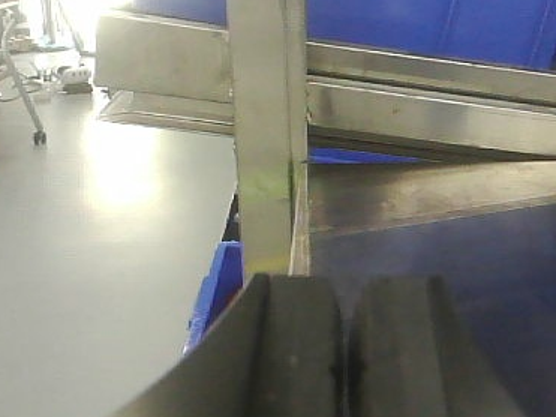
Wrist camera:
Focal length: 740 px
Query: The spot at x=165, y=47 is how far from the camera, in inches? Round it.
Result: 26 in
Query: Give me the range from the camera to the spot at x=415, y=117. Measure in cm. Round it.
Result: 64 cm
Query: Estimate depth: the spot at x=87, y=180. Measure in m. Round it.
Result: 2.75 m
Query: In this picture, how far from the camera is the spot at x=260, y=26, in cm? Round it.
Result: 61 cm
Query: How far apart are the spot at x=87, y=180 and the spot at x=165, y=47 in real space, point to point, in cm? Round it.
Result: 217 cm
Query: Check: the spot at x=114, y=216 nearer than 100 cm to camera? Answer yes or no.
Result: No
